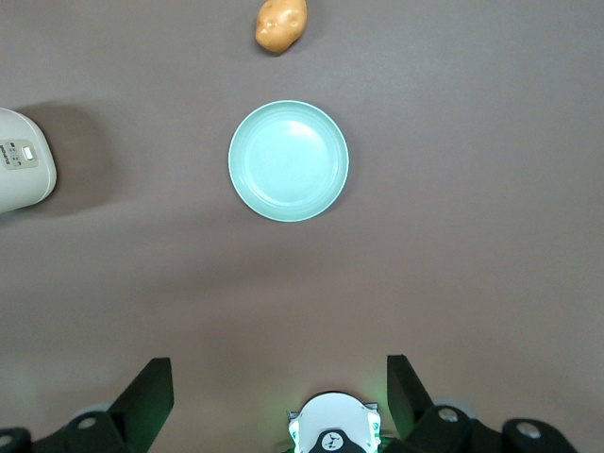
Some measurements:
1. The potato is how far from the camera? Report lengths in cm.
52
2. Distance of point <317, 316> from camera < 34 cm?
no
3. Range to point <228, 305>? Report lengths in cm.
69
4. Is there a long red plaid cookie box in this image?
no
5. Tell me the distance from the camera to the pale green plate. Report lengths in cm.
61
